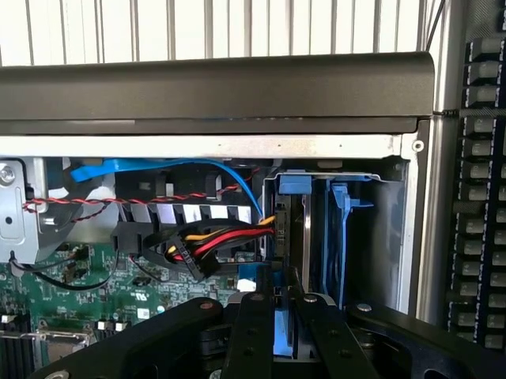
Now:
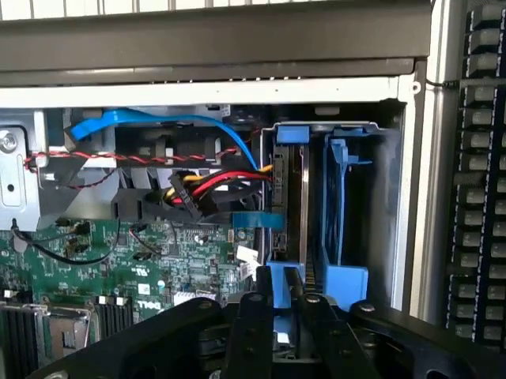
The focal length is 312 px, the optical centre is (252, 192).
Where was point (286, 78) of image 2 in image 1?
[289, 133]
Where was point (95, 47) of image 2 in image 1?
[95, 98]
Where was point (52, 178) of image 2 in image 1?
[52, 222]
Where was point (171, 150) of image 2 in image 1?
[171, 186]
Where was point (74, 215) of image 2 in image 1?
[73, 240]
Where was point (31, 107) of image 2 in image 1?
[30, 155]
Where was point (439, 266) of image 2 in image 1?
[438, 292]
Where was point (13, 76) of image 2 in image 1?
[12, 125]
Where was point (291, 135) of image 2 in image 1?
[293, 187]
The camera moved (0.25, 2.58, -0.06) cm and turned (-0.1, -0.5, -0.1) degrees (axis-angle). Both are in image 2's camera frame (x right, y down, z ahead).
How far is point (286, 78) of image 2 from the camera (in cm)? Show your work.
Match in image 1: (289, 133)
Lens distortion: small
Without the rotation = (289, 133) rotated by (0.1, 0.5, 0.1) degrees = (292, 132)
Shift in y = 132 - 78 = 54 px
Pixels from centre = 132 - 192 = -60 px
Depth = (focal length * move down - pixels from centre * move ahead) / shift = (312 * 2.58 - (-60) * (-0.06)) / 54 = (804.96 - 3.6) / 54 = 801.36 / 54 = 14.8 cm
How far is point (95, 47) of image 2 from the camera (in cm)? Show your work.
Match in image 1: (95, 98)
Lens distortion: small
Without the rotation = (95, 98) rotated by (0.1, 0.5, 0.1) degrees = (98, 98)
Shift in y = 98 - 47 = 51 px
Pixels from centre = 98 - 192 = -94 px
Depth = (focal length * move down - pixels from centre * move ahead) / shift = (312 * 2.58 - (-94) * (-0.06)) / 51 = (804.96 - 5.64) / 51 = 799.32 / 51 = 15.7 cm
